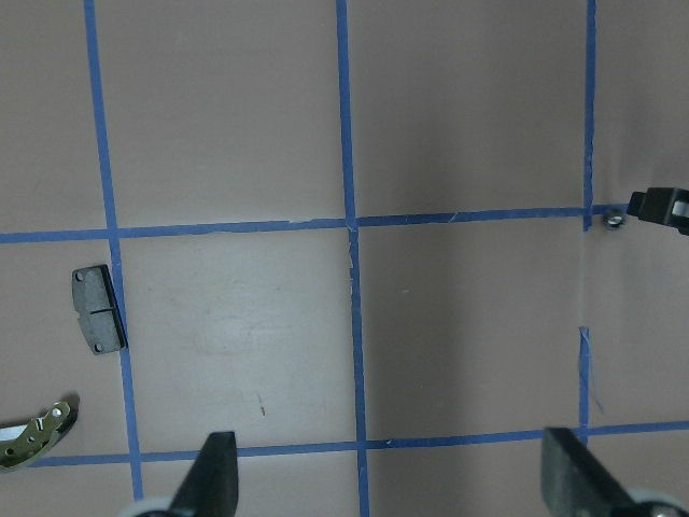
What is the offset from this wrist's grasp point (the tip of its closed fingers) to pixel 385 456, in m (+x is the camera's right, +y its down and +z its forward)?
(0.029, 0.154, 0.379)

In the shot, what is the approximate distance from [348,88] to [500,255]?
0.228 meters

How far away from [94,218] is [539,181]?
45.0cm

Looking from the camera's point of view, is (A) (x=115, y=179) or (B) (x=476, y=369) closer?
(A) (x=115, y=179)

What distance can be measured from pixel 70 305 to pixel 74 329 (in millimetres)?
25

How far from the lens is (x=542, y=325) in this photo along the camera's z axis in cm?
52.7

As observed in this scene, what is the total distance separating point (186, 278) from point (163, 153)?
126 millimetres

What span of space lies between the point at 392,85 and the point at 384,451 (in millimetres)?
381

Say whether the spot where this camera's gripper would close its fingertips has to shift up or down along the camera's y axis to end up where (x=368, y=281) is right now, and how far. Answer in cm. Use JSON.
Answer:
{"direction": "up", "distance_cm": 3.6}

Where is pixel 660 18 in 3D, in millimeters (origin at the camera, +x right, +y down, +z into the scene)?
(311, -240, 493)

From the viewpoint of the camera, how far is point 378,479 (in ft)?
1.778

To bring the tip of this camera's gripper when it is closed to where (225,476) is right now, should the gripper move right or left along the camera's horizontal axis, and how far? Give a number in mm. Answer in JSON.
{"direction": "left", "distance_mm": 44}

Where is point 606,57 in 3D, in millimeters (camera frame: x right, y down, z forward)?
(258, -202, 496)

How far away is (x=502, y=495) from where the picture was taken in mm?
549

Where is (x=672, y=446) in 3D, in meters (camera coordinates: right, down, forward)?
(0.359, 0.206, 0.549)

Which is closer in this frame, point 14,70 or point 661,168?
point 14,70

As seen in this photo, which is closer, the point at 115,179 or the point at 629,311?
the point at 115,179

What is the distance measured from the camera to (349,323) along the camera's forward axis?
0.519 m

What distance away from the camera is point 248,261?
50.8 centimetres

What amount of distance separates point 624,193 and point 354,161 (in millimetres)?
280

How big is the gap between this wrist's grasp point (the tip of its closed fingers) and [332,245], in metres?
0.357

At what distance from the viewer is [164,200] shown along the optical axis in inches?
19.60

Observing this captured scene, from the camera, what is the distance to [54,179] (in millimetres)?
492

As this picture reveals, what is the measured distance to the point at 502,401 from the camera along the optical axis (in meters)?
0.536

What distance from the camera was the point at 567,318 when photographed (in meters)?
0.527
